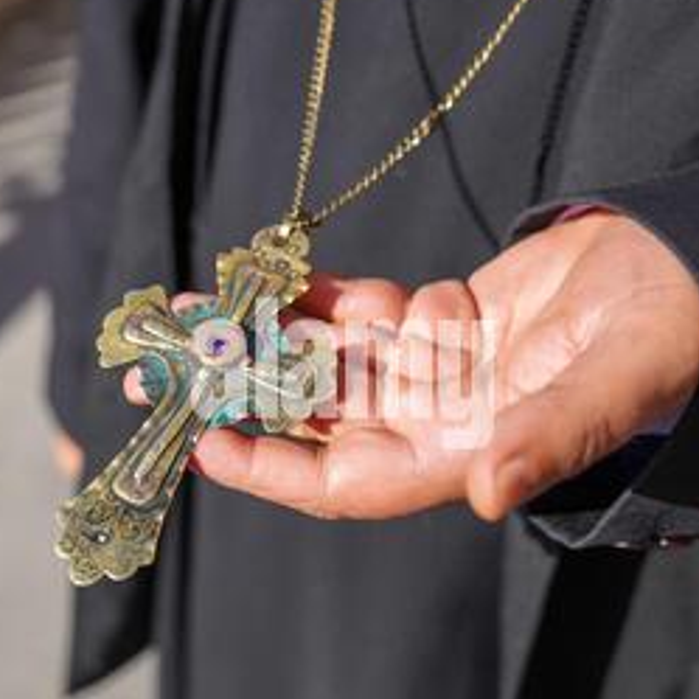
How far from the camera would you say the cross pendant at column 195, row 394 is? About 528 mm
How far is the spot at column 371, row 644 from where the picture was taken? About 634 mm
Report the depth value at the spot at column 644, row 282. About 476 mm
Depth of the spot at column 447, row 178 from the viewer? About 578 mm
